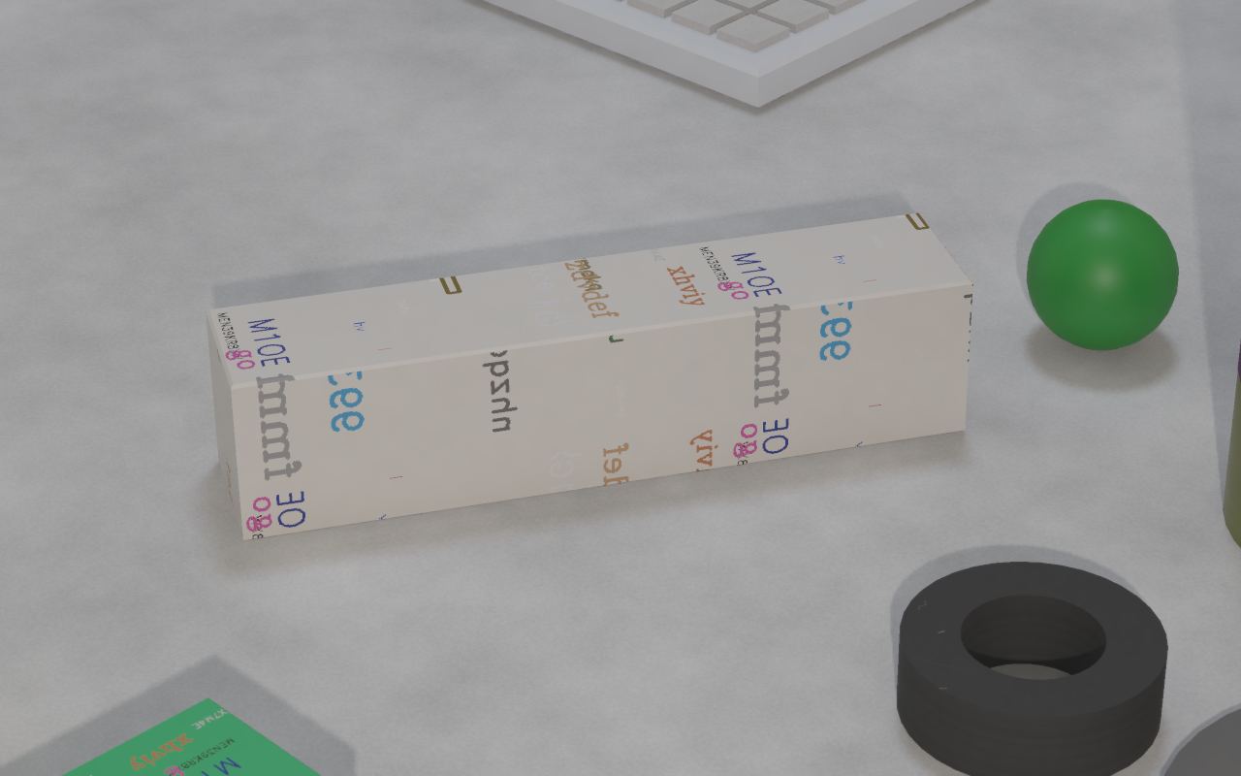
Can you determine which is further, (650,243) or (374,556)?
(650,243)

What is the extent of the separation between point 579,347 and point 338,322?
5.9 cm

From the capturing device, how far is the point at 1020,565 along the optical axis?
2.341 feet

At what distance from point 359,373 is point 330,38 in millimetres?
288

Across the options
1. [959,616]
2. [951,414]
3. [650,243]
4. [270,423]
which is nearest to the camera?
[959,616]

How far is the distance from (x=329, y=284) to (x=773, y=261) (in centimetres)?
14.5

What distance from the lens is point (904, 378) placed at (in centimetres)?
78.5

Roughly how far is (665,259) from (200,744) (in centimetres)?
21.4

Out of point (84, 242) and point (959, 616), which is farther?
point (84, 242)

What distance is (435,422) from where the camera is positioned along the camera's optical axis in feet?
2.477

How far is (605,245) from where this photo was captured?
886 mm

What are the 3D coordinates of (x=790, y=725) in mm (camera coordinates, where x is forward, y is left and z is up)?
(694, -38, -75)

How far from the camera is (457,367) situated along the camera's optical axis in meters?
0.749

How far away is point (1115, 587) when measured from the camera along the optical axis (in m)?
0.706

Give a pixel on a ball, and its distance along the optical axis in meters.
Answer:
[1102, 274], 0.808 meters

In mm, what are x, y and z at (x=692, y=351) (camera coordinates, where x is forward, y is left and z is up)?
(764, -18, 9)

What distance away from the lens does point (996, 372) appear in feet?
2.704

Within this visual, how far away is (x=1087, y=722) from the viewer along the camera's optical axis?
2.187 feet
